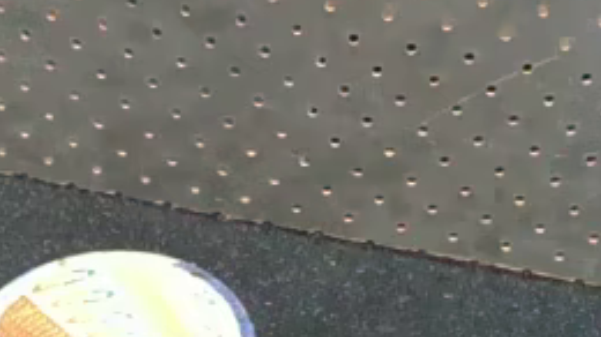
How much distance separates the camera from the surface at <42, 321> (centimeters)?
approx. 25.8 centimeters
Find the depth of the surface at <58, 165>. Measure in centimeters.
approx. 38.6 centimeters
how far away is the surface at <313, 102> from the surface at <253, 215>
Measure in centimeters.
approx. 6.9 centimeters
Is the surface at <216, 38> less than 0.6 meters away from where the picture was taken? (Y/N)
Y
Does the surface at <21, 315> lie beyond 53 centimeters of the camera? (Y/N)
N
